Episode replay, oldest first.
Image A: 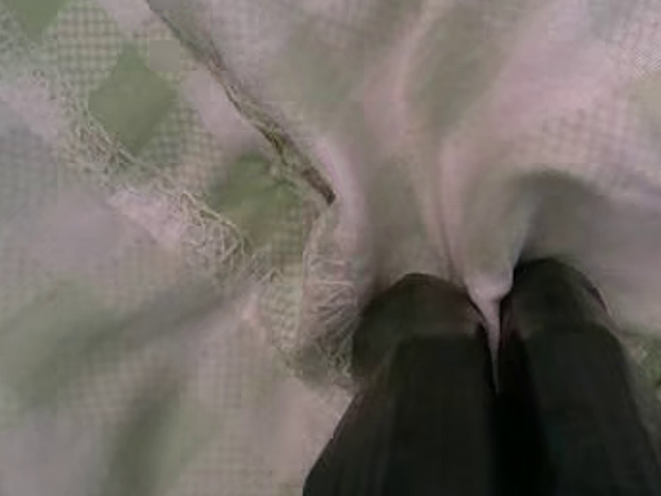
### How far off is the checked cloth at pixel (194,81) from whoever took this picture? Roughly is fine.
92 mm

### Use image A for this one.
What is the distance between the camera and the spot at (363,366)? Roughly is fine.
73 mm

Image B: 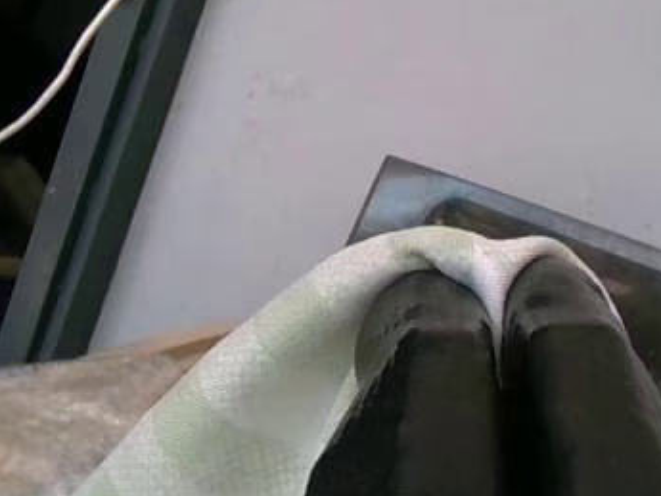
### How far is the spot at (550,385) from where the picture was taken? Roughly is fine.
66 mm

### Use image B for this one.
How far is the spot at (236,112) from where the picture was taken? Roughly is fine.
824 mm

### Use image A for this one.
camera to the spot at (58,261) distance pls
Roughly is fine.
96 mm

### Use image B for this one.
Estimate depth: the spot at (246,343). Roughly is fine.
94 mm

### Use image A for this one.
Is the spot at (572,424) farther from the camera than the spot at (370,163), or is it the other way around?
The spot at (370,163)

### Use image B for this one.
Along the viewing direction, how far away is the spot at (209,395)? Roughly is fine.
94 mm

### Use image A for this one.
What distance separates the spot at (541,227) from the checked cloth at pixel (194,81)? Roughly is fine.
43 mm

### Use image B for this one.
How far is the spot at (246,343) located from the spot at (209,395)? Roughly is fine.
7 mm

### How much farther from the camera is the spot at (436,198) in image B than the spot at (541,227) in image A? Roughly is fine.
515 mm

